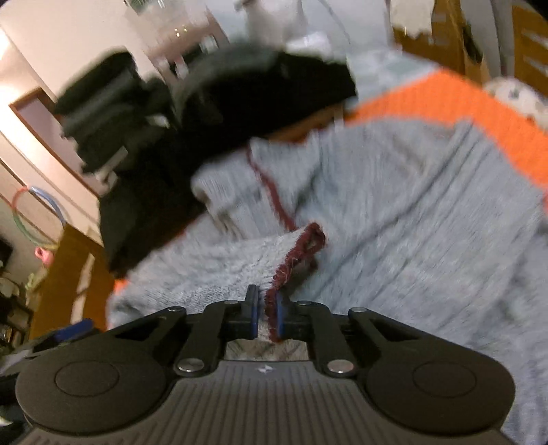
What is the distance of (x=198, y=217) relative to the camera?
0.388 metres

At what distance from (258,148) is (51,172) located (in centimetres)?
277.4

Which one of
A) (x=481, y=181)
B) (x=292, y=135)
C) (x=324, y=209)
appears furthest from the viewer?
(x=292, y=135)

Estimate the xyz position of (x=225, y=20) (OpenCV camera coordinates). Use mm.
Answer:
(-169, -872, 786)

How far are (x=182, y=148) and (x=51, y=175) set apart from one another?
8.752ft

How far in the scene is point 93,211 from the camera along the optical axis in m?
2.365

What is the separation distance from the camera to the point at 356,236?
0.212 m

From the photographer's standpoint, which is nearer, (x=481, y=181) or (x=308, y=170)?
(x=481, y=181)

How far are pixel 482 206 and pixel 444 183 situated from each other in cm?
5.0

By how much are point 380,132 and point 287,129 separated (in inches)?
5.85

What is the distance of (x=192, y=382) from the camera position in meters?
0.048

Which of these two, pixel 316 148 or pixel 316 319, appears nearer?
pixel 316 319

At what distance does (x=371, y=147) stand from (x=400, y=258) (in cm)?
16.0

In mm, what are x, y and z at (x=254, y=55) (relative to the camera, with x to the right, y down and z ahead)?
(-15, -222, 271)

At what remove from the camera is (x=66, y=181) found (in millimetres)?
2085

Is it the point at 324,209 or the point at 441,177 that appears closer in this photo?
the point at 441,177

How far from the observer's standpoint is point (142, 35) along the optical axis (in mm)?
752

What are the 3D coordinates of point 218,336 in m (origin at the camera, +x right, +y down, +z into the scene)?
(-0.014, 0.032, 0.070)

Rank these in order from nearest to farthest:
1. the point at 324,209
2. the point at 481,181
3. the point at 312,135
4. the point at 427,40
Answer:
the point at 481,181, the point at 324,209, the point at 312,135, the point at 427,40

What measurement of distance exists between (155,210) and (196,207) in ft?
0.228

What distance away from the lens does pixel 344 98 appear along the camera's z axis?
0.356m

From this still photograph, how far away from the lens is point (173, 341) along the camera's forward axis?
6.9cm

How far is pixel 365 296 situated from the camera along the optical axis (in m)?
0.183
